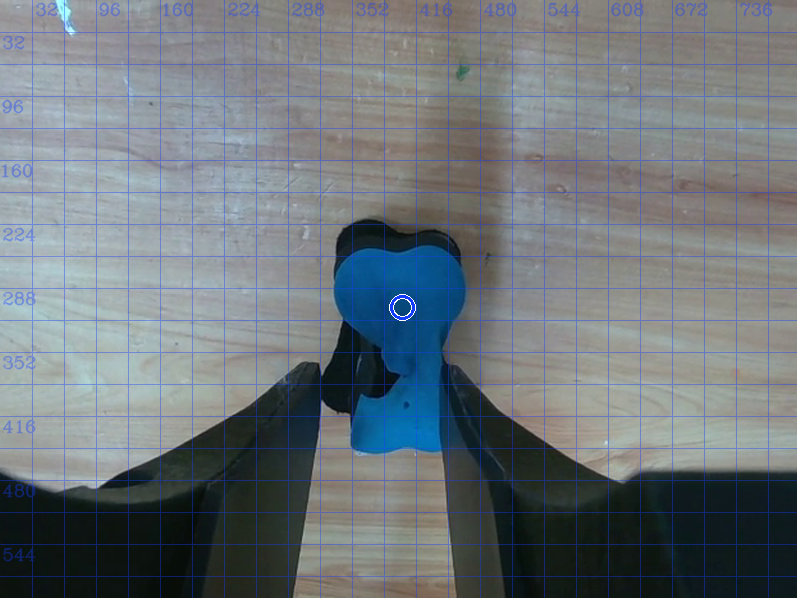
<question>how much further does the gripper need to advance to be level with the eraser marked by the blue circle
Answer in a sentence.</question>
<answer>Only counting the approach direction, the eraser marked by the blue circle is forward of the fingertip plane by 1.5 centimetres.</answer>
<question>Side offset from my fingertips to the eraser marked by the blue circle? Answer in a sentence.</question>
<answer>The left-right offset of the eraser marked by the blue circle with respect to the end effector is 0.6 centimetres to the right.</answer>
